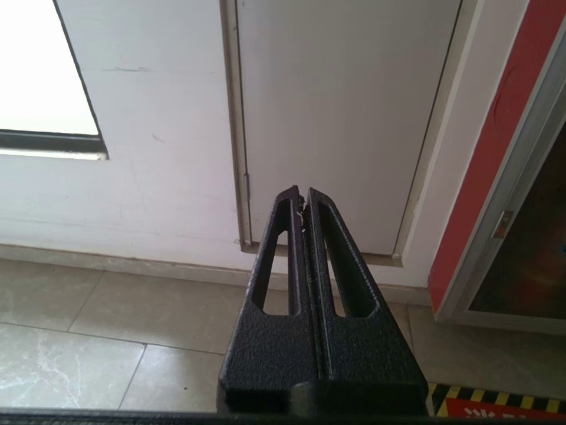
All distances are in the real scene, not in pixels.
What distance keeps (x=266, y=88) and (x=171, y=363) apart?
3.040 ft

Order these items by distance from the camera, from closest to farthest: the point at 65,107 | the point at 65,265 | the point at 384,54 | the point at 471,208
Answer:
the point at 384,54, the point at 471,208, the point at 65,107, the point at 65,265

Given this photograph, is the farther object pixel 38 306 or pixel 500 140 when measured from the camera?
pixel 38 306

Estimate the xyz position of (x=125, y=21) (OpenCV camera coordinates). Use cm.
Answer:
(-37.7, -45.9, 91.1)

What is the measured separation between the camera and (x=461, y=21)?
85.5 centimetres

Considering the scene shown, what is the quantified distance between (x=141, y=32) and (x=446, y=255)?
1.029 m

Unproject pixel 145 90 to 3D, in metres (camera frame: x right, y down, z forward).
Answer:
(-0.370, -0.330, 1.023)

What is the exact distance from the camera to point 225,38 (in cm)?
92.0

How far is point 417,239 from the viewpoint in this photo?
4.032ft

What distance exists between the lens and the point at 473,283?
106.5cm

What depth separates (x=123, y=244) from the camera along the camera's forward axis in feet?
4.795

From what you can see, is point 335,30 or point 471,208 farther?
point 471,208

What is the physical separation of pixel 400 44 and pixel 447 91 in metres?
0.171

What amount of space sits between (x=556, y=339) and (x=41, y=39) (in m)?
1.840

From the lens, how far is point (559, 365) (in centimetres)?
123.4

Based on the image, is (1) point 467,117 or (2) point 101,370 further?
(2) point 101,370

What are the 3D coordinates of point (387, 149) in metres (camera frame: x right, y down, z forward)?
(0.291, -0.177, 1.079)

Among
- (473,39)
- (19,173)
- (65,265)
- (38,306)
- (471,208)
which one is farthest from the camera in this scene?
(65,265)

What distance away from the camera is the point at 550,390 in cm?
117.8

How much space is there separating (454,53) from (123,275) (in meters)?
1.368

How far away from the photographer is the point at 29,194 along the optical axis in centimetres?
135.4

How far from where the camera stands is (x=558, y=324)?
1.125 metres

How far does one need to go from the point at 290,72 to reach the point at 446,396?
1045 mm
